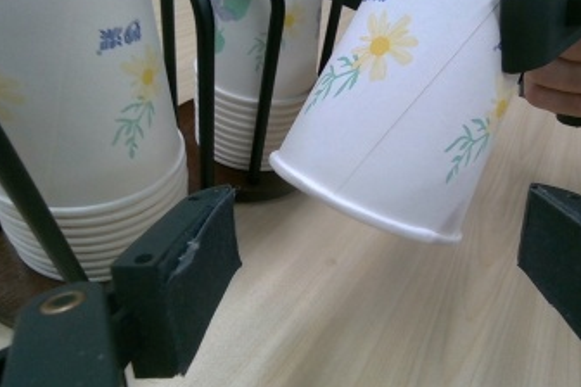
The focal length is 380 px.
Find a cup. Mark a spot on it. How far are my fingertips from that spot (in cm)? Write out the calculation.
Where the fingertips would meet: pixel (374, 206), depth ≈ 11.4 cm
Cup: pixel (384, 151), depth ≈ 10.2 cm
Ahead = object depth - fingertip depth = 10.2 - 11.4 = -1.2 cm
Right of the fingertips ≈ 0.2 cm
Down from the fingertips ≈ -1.6 cm
Distance = sqrt(ahead^2 + right^2 + down^2) = sqrt((-1.2)^2 + 0.2^2 + (-1.6)^2) = 2.0 cm
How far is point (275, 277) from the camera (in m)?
0.198
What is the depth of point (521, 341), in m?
0.207
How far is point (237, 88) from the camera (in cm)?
19.7
